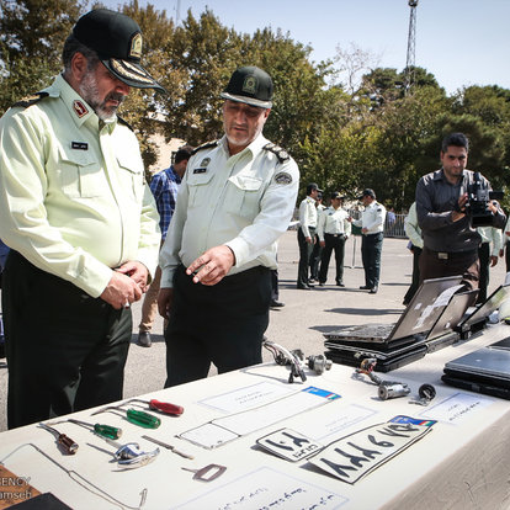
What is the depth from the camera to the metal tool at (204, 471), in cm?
125.5
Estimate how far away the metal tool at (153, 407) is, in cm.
162.3
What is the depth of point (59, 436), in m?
1.345
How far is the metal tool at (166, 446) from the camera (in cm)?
139.6
